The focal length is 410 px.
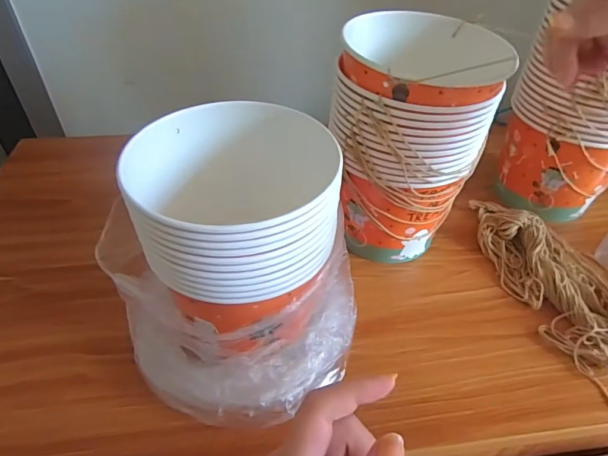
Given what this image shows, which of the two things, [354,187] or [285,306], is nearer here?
[285,306]

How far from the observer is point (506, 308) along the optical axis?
0.47 m

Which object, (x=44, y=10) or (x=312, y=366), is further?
(x=44, y=10)

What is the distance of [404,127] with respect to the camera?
1.212 ft

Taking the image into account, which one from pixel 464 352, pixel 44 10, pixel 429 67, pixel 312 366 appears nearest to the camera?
pixel 312 366

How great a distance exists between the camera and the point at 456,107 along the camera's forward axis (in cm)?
35.9

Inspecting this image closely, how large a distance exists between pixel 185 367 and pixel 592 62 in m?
0.42

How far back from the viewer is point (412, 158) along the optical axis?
1.275 ft

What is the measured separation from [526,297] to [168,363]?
1.290ft

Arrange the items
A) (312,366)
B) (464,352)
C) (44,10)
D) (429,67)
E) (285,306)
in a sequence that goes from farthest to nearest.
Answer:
1. (44,10)
2. (429,67)
3. (464,352)
4. (312,366)
5. (285,306)

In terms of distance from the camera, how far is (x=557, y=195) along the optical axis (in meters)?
0.55

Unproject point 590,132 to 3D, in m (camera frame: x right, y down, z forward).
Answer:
(0.323, -0.107, 0.467)

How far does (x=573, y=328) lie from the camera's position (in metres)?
0.44

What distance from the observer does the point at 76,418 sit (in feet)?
1.36

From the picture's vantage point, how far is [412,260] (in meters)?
0.52

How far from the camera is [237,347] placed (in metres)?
0.37

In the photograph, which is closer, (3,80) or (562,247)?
(562,247)

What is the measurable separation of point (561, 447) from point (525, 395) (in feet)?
0.60

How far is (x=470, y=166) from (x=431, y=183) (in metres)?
0.05

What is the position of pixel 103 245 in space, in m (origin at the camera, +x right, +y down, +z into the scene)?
(-0.195, 0.017, 0.404)

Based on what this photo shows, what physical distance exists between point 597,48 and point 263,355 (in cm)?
36.5

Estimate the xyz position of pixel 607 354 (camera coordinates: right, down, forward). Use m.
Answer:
(0.307, 0.128, 0.420)

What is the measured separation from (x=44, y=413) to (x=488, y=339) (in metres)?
0.46
